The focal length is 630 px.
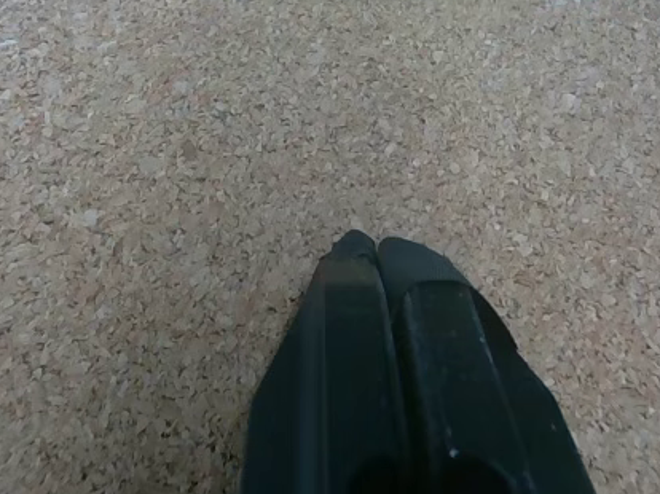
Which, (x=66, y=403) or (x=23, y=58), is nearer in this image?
(x=66, y=403)

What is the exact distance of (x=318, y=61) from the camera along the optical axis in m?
0.125

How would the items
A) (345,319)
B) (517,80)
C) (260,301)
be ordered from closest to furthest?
(345,319) < (260,301) < (517,80)

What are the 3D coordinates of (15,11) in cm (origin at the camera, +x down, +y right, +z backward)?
(-4.8, -6.4, -12.4)

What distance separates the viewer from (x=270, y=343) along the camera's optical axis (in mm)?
99

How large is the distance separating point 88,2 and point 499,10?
0.290 feet

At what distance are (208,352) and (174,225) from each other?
0.023 metres

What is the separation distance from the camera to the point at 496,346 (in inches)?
2.80

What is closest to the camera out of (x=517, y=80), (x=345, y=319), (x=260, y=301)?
(x=345, y=319)

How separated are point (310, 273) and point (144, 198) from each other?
3.2cm

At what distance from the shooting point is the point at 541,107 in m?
0.124

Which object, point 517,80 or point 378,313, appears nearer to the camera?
point 378,313

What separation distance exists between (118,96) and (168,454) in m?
0.066

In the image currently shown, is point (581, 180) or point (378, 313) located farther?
point (581, 180)

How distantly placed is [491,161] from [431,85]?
0.067ft

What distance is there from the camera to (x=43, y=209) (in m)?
0.106

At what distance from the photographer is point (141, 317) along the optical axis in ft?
0.325

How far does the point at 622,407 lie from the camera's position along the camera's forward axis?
0.099m

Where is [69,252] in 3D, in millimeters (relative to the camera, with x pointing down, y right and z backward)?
(1, -43, -103)

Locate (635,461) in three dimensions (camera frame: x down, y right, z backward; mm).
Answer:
(32, 46, -96)

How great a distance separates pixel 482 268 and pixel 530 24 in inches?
2.42

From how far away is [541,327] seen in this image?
104 mm

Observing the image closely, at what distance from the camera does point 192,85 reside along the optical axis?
120 millimetres
